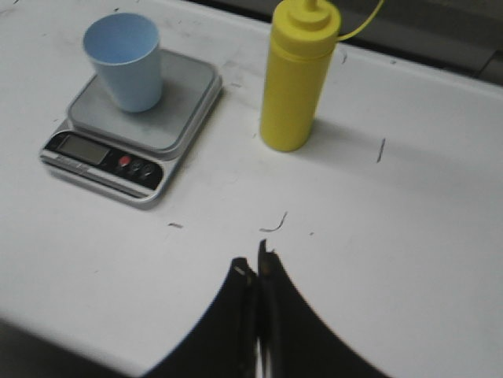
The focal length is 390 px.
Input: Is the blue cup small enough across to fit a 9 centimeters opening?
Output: yes
